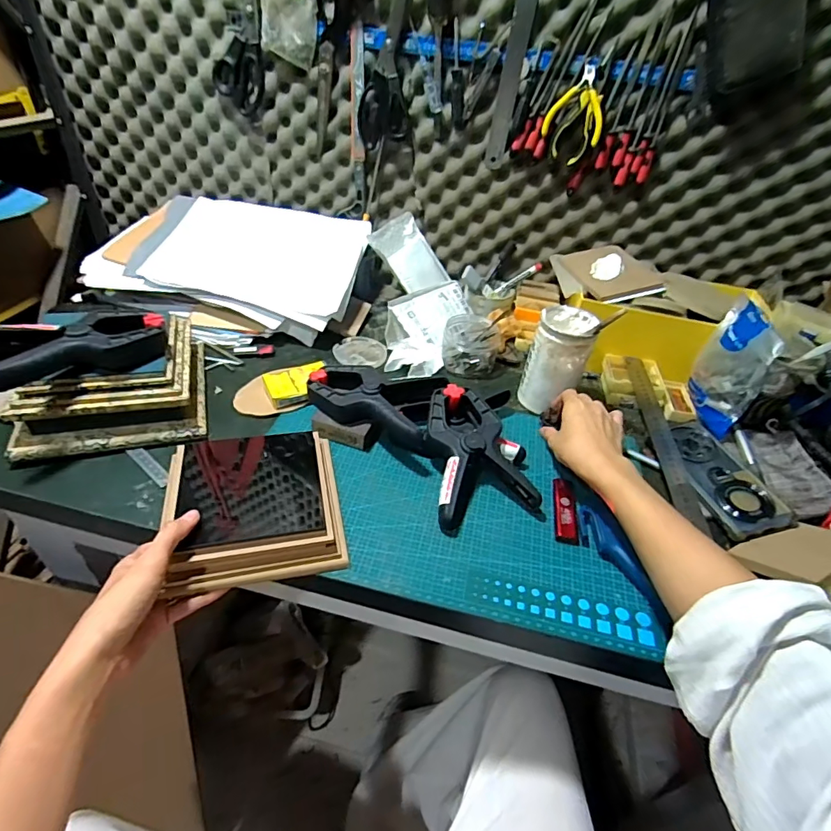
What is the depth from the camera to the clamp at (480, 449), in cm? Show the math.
Edge pixels: (433, 393), (464, 517)
Real span parallel to the image plane ≈ 14.4 cm
Span in the image = √((464 - 433)² + (517 - 393)²) = 128 px
Focal length ≈ 480 px
Distance from the camera = focal length · real span / span in the image = 480 · 14.4 / 128 = 54.0 cm
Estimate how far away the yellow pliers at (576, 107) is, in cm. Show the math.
Edge pixels: (597, 66), (541, 136)
Real span parallel to the image plane ≈ 12.6 cm
Span in the image = √((597 - 541)² + (136 - 66)²) = 90 px
Distance from the camera = focal length · real span / span in the image = 480 · 12.6 / 90 = 67.2 cm
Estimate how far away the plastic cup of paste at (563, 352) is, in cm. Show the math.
Edge pixels: (574, 307), (539, 414)
Real span parallel to the image plane ≈ 15.2 cm
Span in the image = √((574 - 539)² + (414 - 307)²) = 113 px
Distance from the camera = focal length · real span / span in the image = 480 · 15.2 / 113 = 64.6 cm
